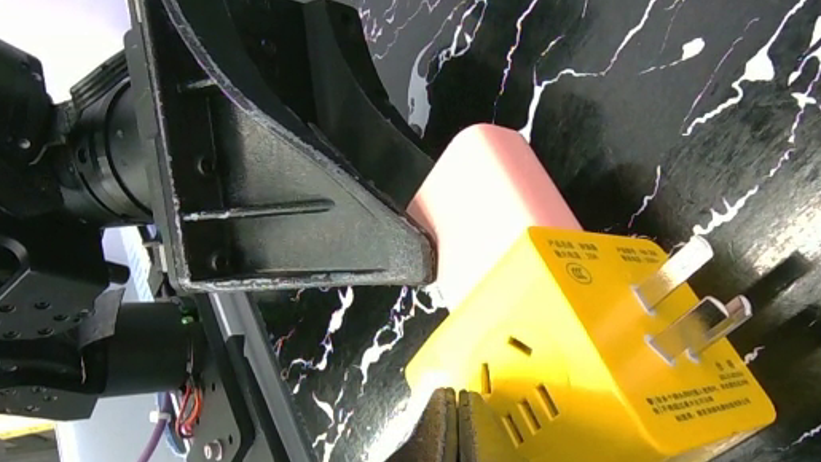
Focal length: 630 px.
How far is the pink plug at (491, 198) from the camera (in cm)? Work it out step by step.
Real size ≈ 3.7 cm
Endpoints: (432, 235), (543, 166)
Size in pixels = √((543 − 432)² + (235 − 166)²) = 131 px
Depth = focal length × real size / size in pixels = 630 × 3.7 / 131 = 17.8 cm
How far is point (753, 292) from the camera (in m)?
0.161
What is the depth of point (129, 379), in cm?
39.1
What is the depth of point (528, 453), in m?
0.137
